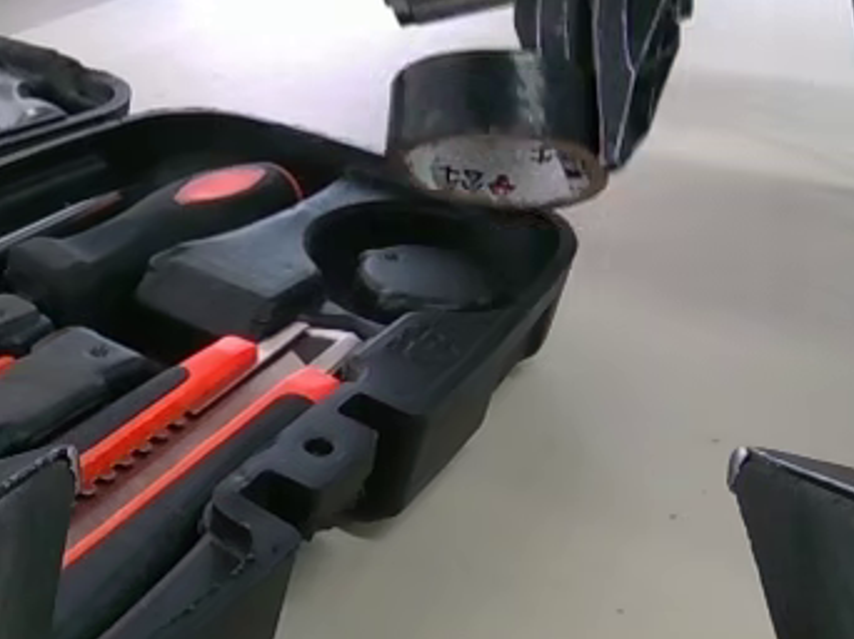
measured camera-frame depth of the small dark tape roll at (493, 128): 19.6cm
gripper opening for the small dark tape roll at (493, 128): 4.1cm
